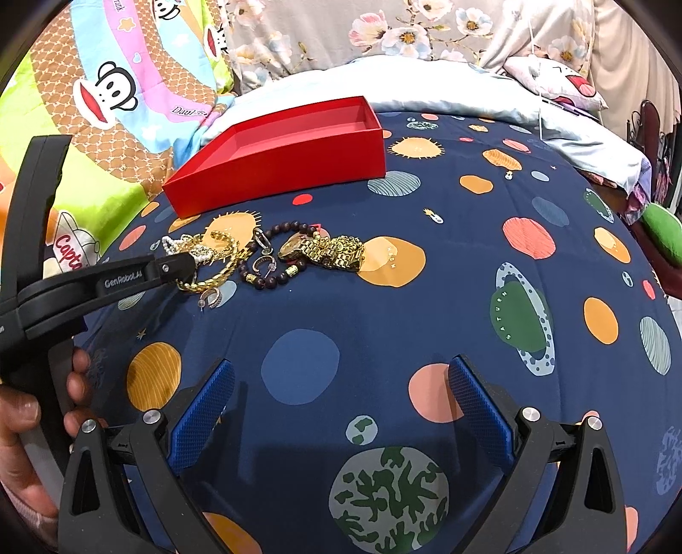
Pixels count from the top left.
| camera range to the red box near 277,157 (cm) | 21.7 |
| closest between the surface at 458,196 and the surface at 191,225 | surface at 458,196 |
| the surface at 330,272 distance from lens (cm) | 17.2 |
